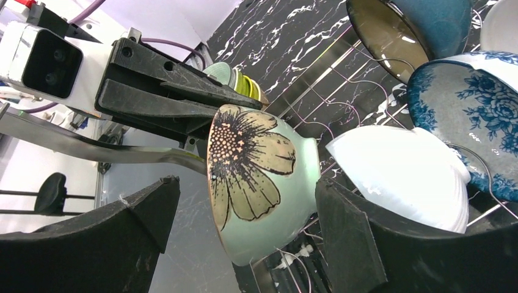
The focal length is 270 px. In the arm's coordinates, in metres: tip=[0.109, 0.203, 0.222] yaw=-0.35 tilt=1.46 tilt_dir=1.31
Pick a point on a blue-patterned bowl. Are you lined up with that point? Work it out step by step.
Blue-patterned bowl: pixel (479, 70)
Spot straight below the gripper: (255, 185)
Gap right in the picture ≈ 0.129 m
Gap up in the picture ≈ 0.066 m
Picture right, in the arm's axes = (cos(yaw), sin(yaw)) = (cos(-0.35), sin(-0.35)) = (0.939, -0.343)
Picture up, in the arm's axes = (-sin(yaw), cos(yaw)) = (0.343, 0.939)
Move = gap right × picture right + gap up × picture up = 0.129 × (0.939, -0.343) + 0.066 × (0.343, 0.939) = (0.144, 0.018) m
Goal = tip + move = (0.109, 0.203) + (0.144, 0.018) = (0.253, 0.221) m
Length of the move = √(0.144² + 0.018²) = 0.145 m
Lined up (within 0.02 m)? 0.145 ≥ 0.02, so no
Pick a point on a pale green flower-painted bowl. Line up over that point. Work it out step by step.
Pale green flower-painted bowl: pixel (263, 164)
Spot straight below the gripper: (255, 185)
Gap right in the picture ≈ 0.005 m
Gap up in the picture ≈ 0.013 m
Picture right, in the arm's axes = (cos(yaw), sin(yaw)) = (cos(-0.35), sin(-0.35)) = (0.939, -0.343)
Picture up, in the arm's axes = (-sin(yaw), cos(yaw)) = (0.343, 0.939)
Move = gap right × picture right + gap up × picture up = 0.005 × (0.939, -0.343) + 0.013 × (0.343, 0.939) = (0.009, 0.010) m
Goal = tip + move = (0.109, 0.203) + (0.009, 0.010) = (0.118, 0.213) m
Length of the move = √(0.009² + 0.010²) = 0.013 m
Already lined up (within 0.02 m)? 0.013 < 0.02, so yes
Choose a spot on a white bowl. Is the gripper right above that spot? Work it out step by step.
White bowl: pixel (407, 172)
Spot straight below the gripper: (255, 185)
Gap right in the picture ≈ 0.071 m
Gap up in the picture ≈ 0.010 m
Picture right, in the arm's axes = (cos(yaw), sin(yaw)) = (cos(-0.35), sin(-0.35)) = (0.939, -0.343)
Picture up, in the arm's axes = (-sin(yaw), cos(yaw)) = (0.343, 0.939)
Move = gap right × picture right + gap up × picture up = 0.071 × (0.939, -0.343) + 0.010 × (0.343, 0.939) = (0.070, -0.015) m
Goal = tip + move = (0.109, 0.203) + (0.070, -0.015) = (0.179, 0.188) m
Length of the move = √(0.070² + (-0.015)²) = 0.072 m
Lined up (within 0.02 m)? 0.072 ≥ 0.02, so no
